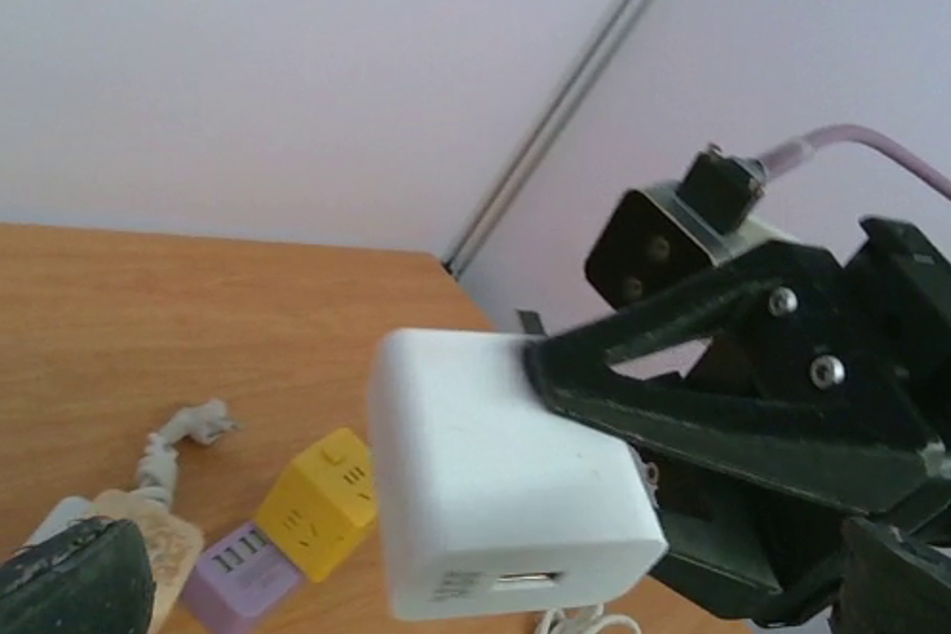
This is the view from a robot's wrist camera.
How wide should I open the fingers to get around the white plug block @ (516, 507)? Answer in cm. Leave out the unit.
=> 4.9
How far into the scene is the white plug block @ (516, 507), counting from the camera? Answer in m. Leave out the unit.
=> 0.131
